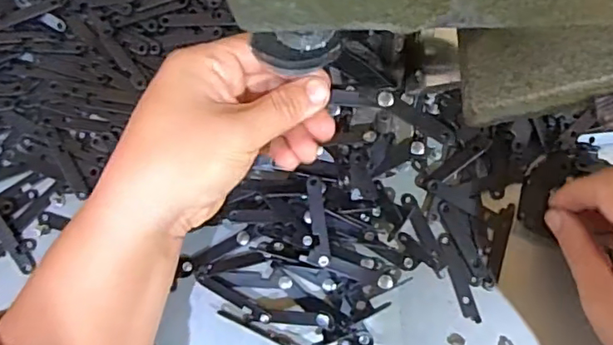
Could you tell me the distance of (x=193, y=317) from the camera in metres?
0.341

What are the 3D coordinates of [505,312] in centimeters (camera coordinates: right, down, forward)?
(11.8, 8.3, 32.2)

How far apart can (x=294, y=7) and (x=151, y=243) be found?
0.609ft

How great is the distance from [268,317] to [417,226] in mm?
104

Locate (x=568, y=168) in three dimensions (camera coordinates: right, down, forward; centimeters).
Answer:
(16.2, -0.2, 33.0)

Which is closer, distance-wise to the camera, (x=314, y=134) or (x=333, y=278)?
(x=314, y=134)

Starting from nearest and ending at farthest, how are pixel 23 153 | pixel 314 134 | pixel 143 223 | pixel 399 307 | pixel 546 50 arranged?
pixel 546 50, pixel 143 223, pixel 314 134, pixel 399 307, pixel 23 153

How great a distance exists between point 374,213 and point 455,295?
0.225 ft

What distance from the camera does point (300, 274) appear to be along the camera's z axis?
0.337m

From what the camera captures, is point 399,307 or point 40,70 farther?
point 40,70

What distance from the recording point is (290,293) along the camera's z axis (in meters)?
0.337

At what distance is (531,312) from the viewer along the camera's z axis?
338 millimetres

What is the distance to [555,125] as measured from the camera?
0.335 meters

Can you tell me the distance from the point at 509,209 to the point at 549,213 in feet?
0.088

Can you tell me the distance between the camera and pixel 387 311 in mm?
330

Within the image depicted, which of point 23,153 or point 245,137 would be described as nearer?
point 245,137

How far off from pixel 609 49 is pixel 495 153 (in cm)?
19.4

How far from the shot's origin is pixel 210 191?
27.3 centimetres

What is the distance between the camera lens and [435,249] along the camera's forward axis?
334 millimetres

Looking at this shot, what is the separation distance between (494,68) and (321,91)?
122 mm

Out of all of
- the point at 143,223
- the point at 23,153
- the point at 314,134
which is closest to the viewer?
the point at 143,223

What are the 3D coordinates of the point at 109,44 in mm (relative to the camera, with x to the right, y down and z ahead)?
(-129, -85, 379)

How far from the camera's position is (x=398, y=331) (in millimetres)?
327
